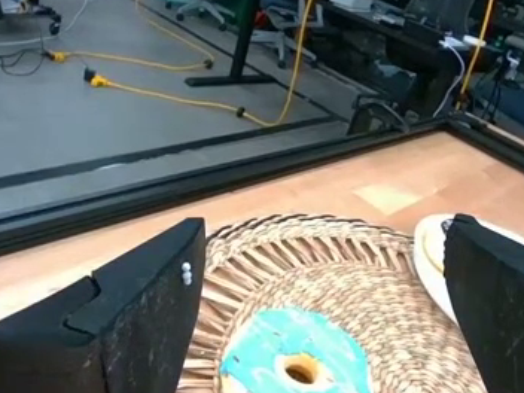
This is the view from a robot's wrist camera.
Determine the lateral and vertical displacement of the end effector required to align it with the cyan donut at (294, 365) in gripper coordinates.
0.4 cm to the left and 13.1 cm down
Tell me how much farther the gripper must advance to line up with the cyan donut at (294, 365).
10.2 cm
